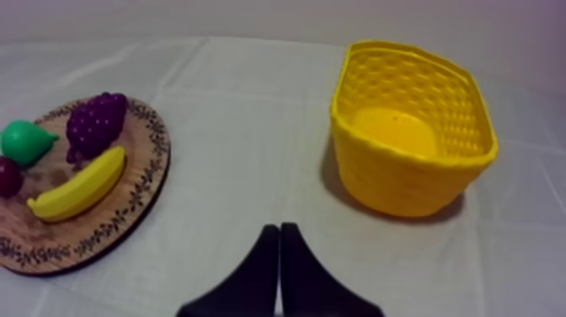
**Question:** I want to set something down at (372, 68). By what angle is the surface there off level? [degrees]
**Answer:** 81 degrees

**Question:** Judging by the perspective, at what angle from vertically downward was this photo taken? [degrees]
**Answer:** 43 degrees

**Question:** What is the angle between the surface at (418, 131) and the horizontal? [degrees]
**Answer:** 4 degrees

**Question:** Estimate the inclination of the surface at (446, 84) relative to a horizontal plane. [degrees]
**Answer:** 75 degrees

